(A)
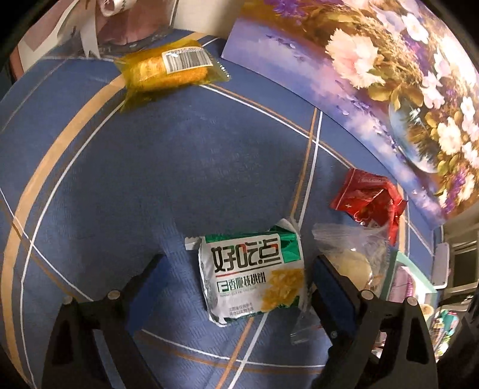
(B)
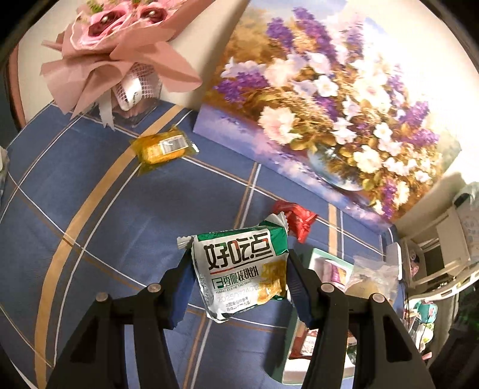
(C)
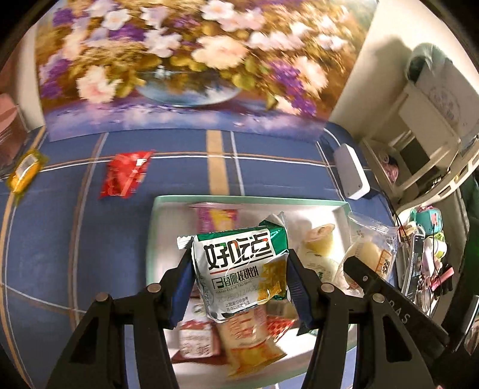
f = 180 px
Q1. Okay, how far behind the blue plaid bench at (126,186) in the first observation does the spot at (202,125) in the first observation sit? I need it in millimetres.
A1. Around 33 mm deeper.

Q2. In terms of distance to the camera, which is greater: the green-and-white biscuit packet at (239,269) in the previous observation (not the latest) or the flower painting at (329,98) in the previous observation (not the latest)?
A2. The flower painting is more distant.

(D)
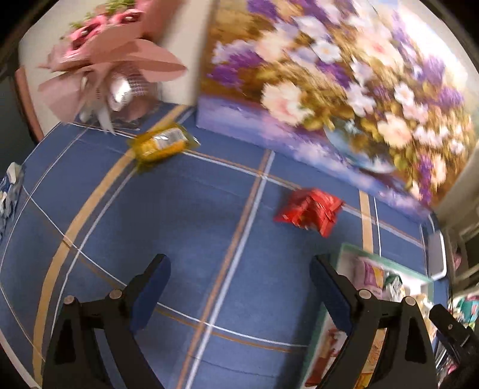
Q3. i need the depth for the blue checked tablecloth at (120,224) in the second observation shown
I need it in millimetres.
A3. It's about 220 mm away.

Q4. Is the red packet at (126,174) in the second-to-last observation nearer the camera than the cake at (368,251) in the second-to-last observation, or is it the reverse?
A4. The cake sits closer.

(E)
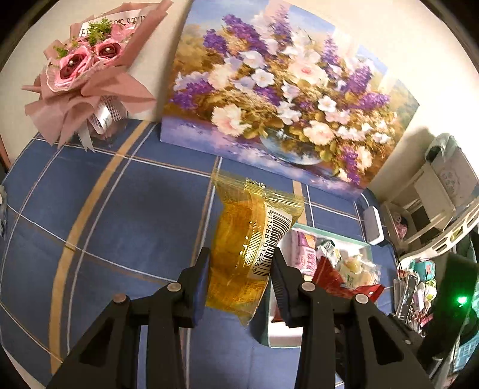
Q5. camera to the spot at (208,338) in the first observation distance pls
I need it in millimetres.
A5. Roughly 102 mm.

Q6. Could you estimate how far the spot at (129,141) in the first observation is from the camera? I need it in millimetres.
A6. The spot at (129,141) in the first observation sits about 126 mm away.

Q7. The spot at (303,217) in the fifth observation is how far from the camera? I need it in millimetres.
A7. It's about 405 mm away.

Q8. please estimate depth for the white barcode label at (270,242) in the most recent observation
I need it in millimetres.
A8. 101 mm from the camera.

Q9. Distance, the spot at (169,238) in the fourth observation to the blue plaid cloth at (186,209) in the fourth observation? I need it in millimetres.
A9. That's roughly 46 mm.

